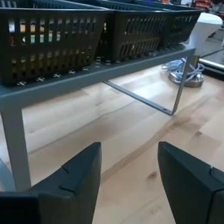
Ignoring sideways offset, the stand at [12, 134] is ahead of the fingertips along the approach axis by 4.5 cm.
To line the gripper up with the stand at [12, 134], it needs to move 8.9 cm to the left.
